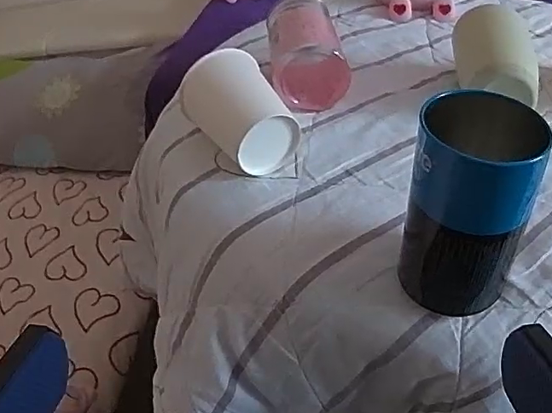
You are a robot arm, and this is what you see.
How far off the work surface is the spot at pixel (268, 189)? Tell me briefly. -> It's 0mm up.
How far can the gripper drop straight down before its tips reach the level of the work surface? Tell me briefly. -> The drop is 132mm.
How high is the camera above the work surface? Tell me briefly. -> It's 240mm up.
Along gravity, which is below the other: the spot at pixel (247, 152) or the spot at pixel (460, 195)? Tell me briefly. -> The spot at pixel (247, 152) is lower.
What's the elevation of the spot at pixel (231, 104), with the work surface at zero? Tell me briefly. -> Its height is 51mm.
